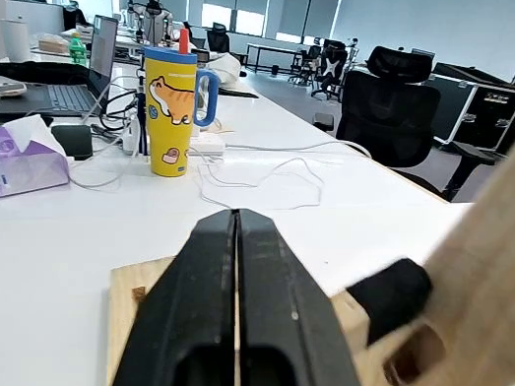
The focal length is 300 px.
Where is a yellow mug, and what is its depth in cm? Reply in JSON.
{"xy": [171, 75], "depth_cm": 46.6}
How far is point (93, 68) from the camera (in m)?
0.963
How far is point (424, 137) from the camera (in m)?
1.522
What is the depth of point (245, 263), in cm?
7.0
